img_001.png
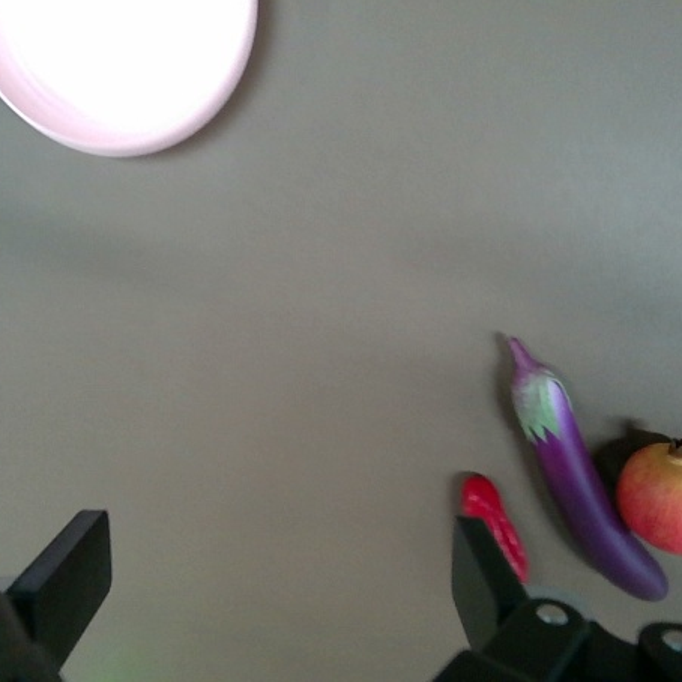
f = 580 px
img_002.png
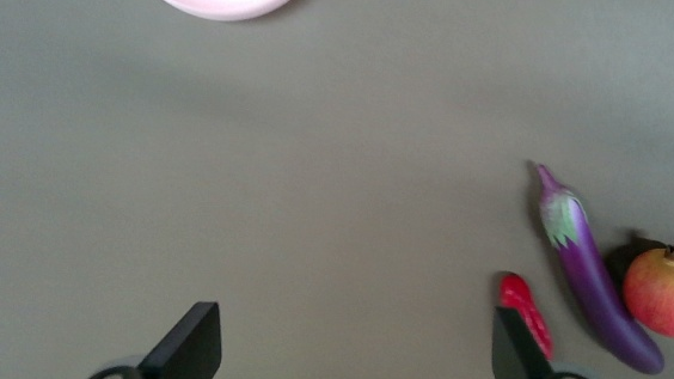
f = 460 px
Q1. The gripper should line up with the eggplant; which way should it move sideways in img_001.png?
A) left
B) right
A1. B

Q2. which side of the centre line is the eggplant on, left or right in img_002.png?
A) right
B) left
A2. A

